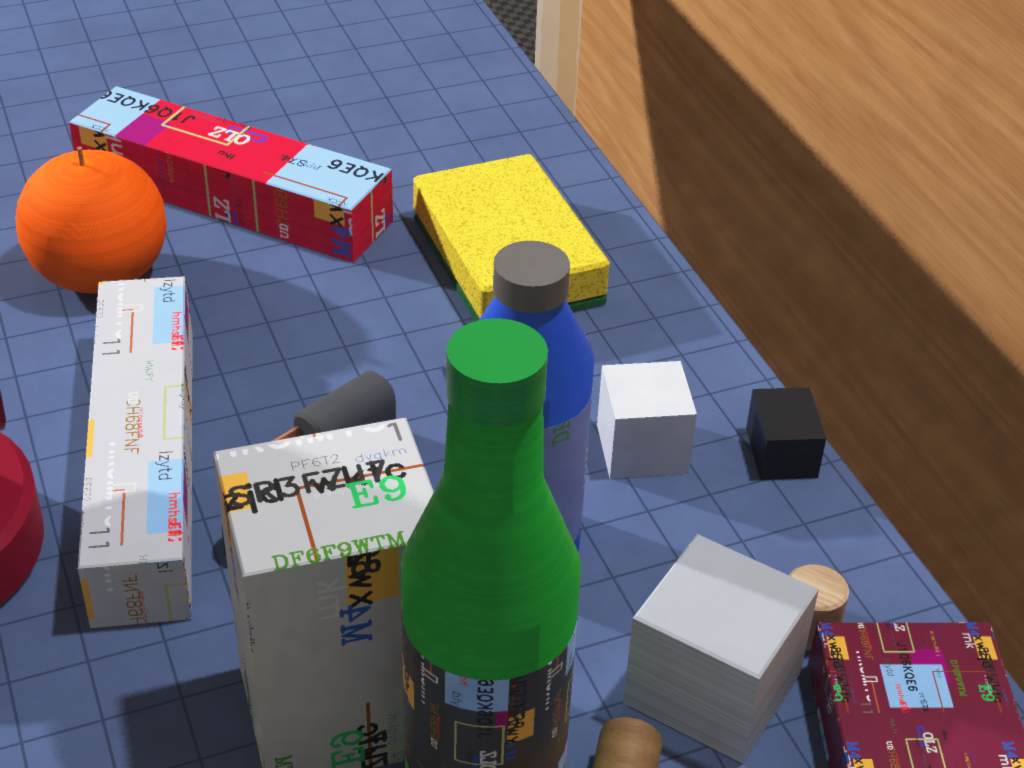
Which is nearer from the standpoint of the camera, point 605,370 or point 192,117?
point 605,370

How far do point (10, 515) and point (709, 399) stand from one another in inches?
13.36

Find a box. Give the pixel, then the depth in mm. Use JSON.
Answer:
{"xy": [139, 457], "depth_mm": 724}

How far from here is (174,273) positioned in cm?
88.9

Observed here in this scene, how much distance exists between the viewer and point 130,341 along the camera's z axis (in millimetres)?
784

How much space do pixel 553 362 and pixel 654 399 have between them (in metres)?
0.124

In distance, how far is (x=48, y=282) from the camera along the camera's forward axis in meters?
0.880

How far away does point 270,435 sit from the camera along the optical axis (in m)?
0.794

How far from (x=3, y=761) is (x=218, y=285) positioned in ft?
1.025

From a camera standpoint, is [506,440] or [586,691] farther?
[586,691]

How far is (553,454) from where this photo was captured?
0.677 m

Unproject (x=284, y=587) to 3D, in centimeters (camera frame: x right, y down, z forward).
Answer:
(-7.9, 7.0, 56.8)

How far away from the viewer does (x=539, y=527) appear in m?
0.518

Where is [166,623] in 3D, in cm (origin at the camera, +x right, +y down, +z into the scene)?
(-14.8, 10.2, 70.3)

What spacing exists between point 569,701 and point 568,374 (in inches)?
5.43

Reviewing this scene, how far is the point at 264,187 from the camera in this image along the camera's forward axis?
35.26 inches

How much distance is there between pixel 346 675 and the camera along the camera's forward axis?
0.608m

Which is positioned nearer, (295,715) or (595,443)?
(295,715)
